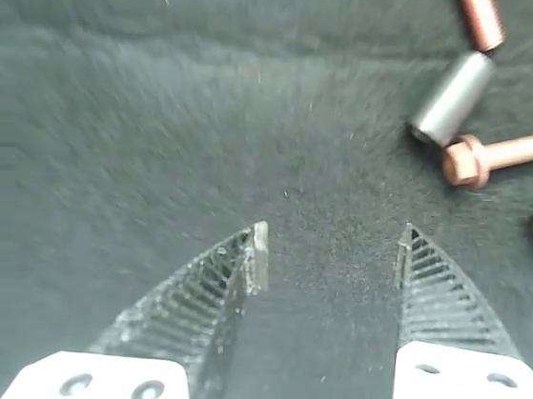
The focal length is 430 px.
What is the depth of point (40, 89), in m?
0.158
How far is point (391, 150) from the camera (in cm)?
16.4
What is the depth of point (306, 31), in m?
0.159
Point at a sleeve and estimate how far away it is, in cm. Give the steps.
Pixel: (453, 99)
Endpoints: (423, 141), (485, 54)
Apparent size = √((485 − 423)² + (141 − 54)²) = 107 px
True size ≈ 3.5 cm
Depth = focal length × true size / apparent size = 430 × 3.5 / 107 = 14.1 cm
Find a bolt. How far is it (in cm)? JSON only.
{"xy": [529, 150], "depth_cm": 15.4}
